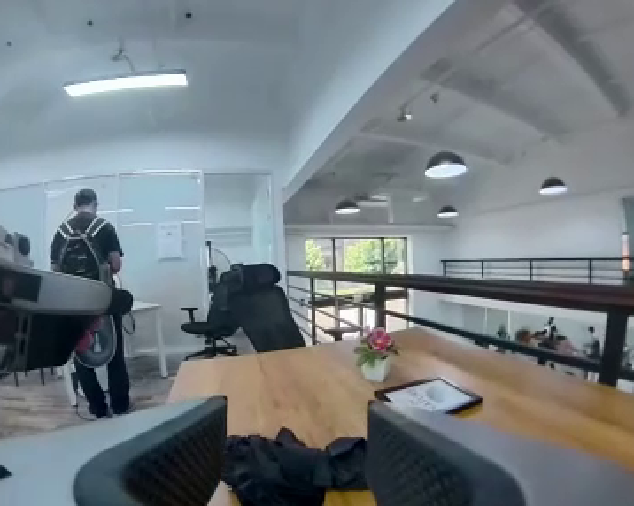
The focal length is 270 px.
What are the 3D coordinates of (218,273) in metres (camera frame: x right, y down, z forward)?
(-1.364, 0.274, 3.546)

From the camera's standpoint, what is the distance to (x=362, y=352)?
666 mm

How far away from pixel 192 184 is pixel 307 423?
3447 mm

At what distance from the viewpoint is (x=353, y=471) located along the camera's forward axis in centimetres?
30.0

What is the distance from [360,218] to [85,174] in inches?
206.47

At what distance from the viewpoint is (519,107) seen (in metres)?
3.67

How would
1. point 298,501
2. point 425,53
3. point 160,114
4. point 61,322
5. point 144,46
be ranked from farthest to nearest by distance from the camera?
point 160,114
point 144,46
point 425,53
point 298,501
point 61,322

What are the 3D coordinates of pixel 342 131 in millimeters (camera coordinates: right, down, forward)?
(221, -1011, 2148)

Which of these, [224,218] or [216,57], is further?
[224,218]

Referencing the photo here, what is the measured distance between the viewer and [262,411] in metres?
0.53

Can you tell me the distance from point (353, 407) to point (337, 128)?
204.9 centimetres

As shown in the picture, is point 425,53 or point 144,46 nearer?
point 425,53

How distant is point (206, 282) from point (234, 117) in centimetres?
231.0

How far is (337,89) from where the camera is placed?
2003 millimetres

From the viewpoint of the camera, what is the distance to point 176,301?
10.074ft

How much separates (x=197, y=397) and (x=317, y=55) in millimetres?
2920

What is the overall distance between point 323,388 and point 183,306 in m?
3.01

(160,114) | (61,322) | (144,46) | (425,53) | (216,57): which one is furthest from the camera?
(160,114)

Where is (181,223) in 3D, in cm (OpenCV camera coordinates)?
(-173.0, -39.6, 317.8)

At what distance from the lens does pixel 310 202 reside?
5806mm

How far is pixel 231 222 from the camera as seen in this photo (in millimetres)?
3637

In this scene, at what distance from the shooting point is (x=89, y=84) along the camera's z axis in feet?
5.66

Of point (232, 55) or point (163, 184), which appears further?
point (163, 184)
